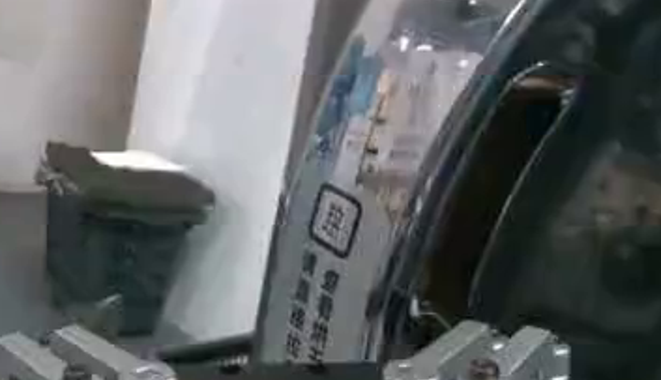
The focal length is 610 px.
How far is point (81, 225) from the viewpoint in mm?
1417

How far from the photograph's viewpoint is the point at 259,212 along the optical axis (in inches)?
58.04

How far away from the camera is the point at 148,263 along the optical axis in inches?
59.54

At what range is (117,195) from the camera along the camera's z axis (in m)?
1.396
